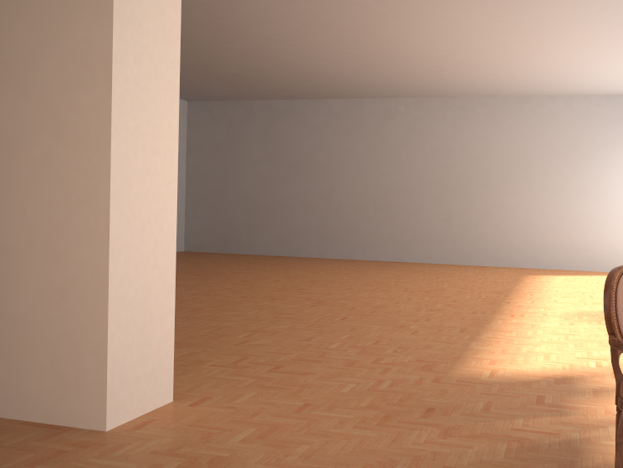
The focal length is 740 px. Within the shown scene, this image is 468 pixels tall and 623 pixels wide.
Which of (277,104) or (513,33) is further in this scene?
(277,104)

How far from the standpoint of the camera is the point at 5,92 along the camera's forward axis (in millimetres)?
3905

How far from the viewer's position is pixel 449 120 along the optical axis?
17.7 meters

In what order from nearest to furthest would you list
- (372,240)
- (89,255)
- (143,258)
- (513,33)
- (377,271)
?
(89,255), (143,258), (513,33), (377,271), (372,240)

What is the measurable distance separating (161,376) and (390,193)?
14.3m

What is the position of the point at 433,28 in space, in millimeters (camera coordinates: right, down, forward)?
(1874, -3139, 11356)

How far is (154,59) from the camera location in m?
4.05

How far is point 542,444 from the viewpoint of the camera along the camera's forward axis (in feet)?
12.0

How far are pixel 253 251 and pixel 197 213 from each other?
6.25 feet

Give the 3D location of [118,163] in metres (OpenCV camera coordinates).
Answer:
(-0.97, -0.35, 3.77)

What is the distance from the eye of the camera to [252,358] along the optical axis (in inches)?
223

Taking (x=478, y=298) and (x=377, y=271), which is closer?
(x=478, y=298)

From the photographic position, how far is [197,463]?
3.30m

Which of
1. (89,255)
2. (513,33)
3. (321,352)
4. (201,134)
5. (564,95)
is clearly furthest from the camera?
(201,134)

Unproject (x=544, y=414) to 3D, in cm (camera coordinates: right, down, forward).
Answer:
(135, 105, 423)

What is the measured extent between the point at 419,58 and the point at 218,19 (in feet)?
13.1

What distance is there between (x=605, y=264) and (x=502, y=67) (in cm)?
554

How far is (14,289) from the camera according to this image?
391cm

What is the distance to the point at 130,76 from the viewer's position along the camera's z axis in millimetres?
3846

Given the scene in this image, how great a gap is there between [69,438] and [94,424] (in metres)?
0.16

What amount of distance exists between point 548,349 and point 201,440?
149 inches

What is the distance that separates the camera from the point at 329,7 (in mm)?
10443

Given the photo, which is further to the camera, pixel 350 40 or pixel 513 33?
pixel 350 40
